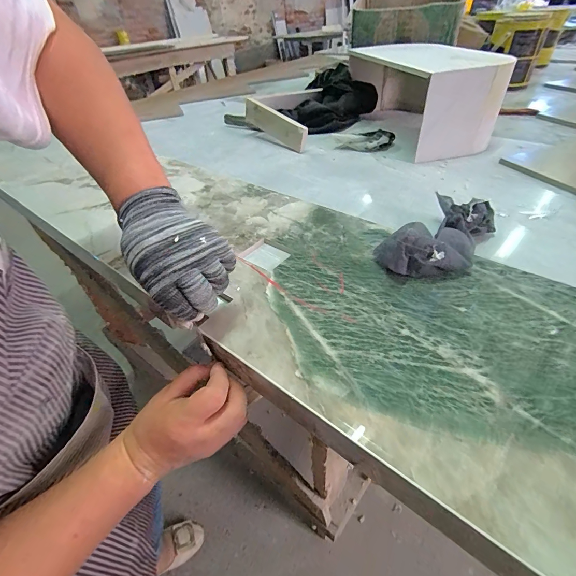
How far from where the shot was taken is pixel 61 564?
251 millimetres

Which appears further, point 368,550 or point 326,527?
point 368,550

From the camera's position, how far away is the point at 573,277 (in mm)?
375

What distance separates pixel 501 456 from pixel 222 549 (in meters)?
0.934

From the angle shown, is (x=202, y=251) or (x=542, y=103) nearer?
(x=202, y=251)

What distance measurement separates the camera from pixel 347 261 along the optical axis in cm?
40.7

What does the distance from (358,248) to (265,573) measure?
2.936ft

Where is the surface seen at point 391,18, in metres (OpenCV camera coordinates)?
(0.260, -0.678, 0.819)

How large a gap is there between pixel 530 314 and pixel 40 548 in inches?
18.67

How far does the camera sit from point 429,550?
0.847m

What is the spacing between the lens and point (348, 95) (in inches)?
32.33

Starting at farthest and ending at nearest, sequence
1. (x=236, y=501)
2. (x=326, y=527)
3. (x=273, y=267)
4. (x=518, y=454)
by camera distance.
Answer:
(x=236, y=501) → (x=326, y=527) → (x=273, y=267) → (x=518, y=454)

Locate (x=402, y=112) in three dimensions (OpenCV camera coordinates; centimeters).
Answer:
(31.4, -48.2, 89.6)

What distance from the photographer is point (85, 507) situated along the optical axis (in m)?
0.278

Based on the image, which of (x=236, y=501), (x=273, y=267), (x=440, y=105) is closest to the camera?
(x=273, y=267)

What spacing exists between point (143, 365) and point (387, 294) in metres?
0.952

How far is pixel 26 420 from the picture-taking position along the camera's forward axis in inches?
11.43

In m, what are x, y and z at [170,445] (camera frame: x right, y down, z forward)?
(-0.106, 0.141, 0.293)

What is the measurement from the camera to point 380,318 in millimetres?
333

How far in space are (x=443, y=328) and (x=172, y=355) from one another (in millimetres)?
607

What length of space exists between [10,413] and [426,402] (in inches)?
13.90

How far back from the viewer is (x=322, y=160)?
2.219 feet

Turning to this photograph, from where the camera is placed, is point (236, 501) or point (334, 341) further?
point (236, 501)
